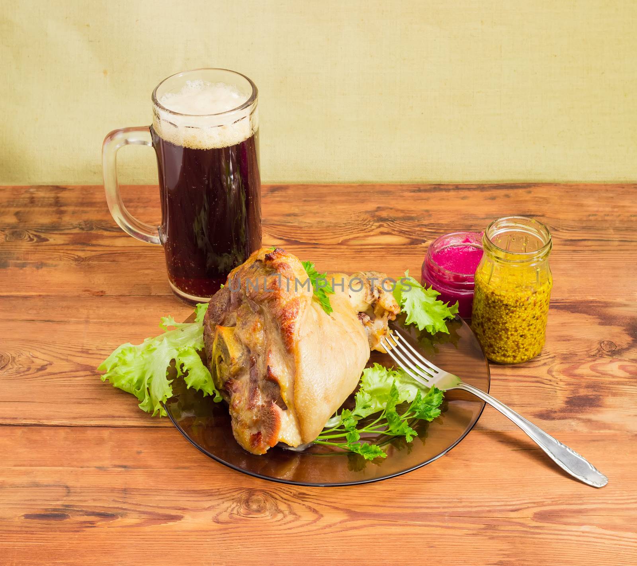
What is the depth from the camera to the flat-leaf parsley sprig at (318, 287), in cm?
95.7
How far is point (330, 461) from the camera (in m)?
0.89
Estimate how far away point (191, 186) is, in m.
1.01
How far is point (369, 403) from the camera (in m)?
0.91
